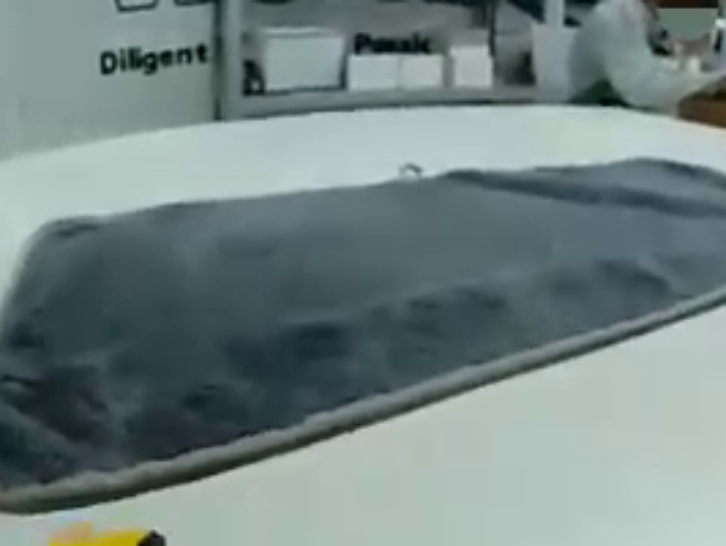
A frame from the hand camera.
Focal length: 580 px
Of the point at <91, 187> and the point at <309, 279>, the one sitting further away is the point at <91, 187>.
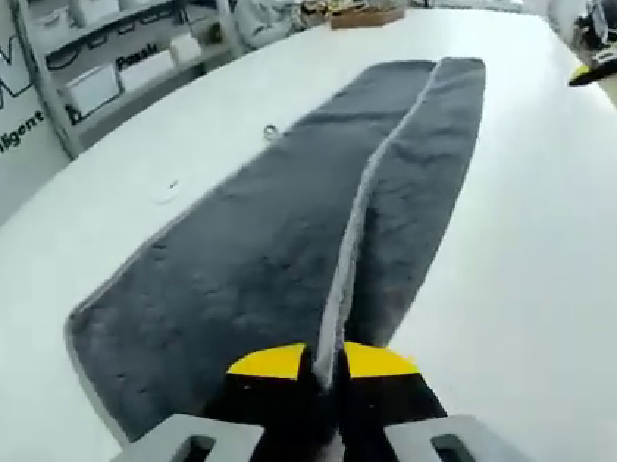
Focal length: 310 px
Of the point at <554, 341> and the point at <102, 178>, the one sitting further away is the point at <102, 178>.
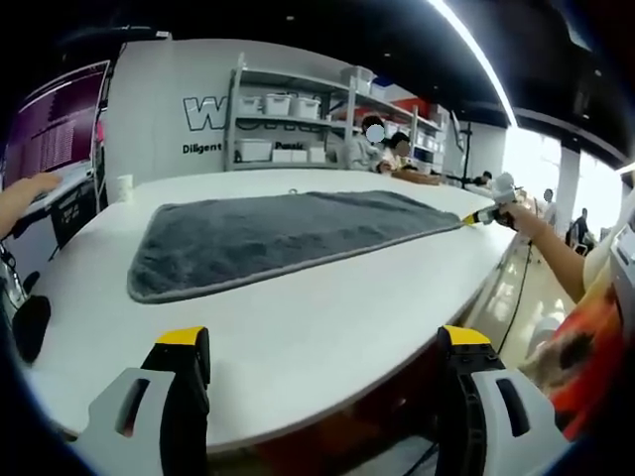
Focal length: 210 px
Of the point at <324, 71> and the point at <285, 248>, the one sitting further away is the point at <324, 71>.
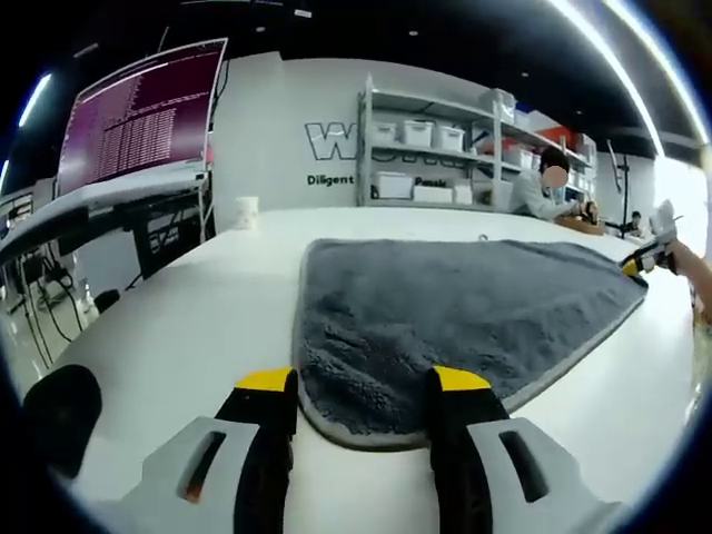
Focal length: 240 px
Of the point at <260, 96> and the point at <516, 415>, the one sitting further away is the point at <260, 96>.
